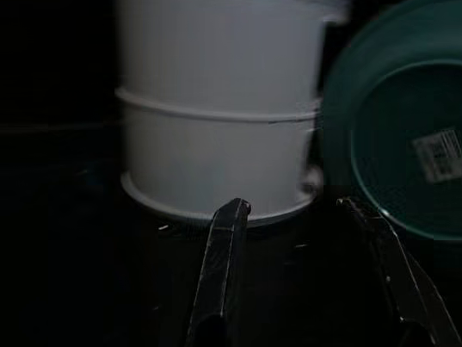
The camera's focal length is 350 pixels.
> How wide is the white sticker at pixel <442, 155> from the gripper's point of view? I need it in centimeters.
I'd put it at 2.9 cm.
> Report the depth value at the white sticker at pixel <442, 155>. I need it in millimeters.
Roughly 255 mm.
